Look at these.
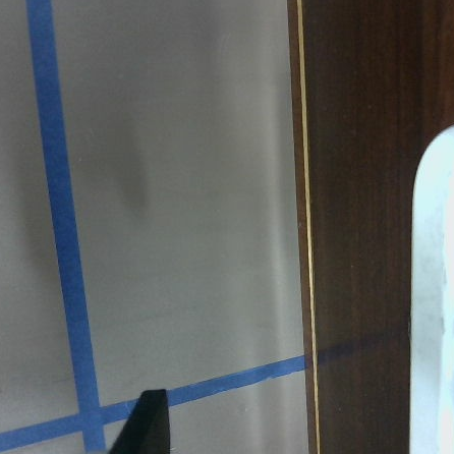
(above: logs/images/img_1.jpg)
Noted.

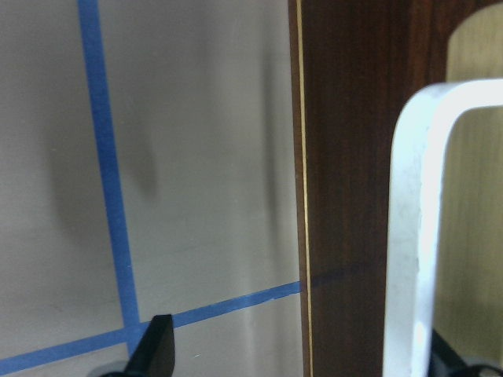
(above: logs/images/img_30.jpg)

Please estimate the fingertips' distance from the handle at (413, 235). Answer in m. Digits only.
0.068

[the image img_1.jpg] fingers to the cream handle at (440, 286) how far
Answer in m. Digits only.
0.067

